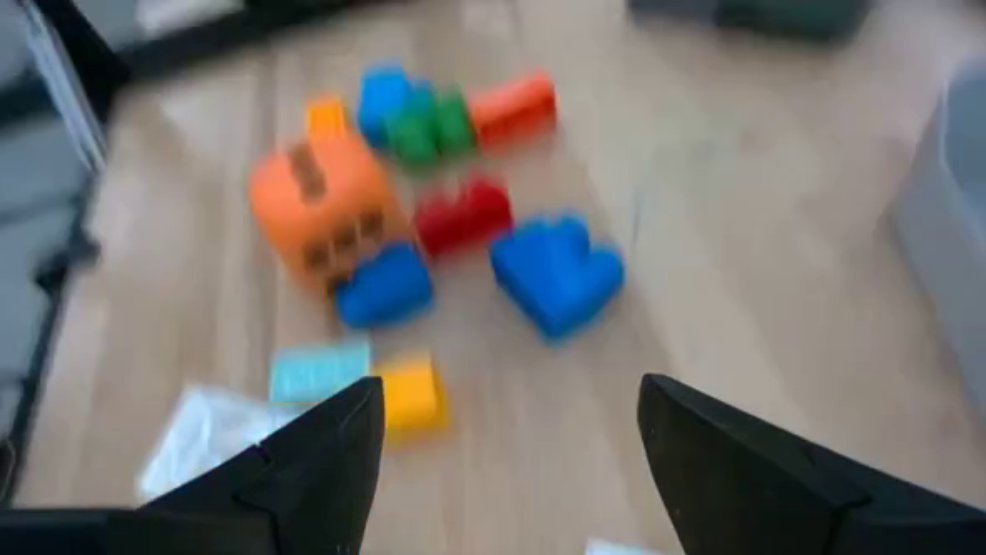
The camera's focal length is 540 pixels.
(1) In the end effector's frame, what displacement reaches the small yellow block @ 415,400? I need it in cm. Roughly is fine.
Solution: 3 cm to the left, 9 cm down, 15 cm forward.
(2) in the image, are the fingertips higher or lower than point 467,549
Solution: Higher.
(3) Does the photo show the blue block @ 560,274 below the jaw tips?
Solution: No.
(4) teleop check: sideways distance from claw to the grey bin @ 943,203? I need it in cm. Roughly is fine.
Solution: 22 cm to the right.
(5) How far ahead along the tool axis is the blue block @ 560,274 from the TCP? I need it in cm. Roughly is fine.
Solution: 19 cm.
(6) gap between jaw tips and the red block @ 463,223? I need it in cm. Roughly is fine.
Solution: 25 cm.
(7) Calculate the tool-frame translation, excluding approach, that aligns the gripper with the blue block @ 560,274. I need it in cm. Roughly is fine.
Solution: 5 cm to the right, 4 cm down.
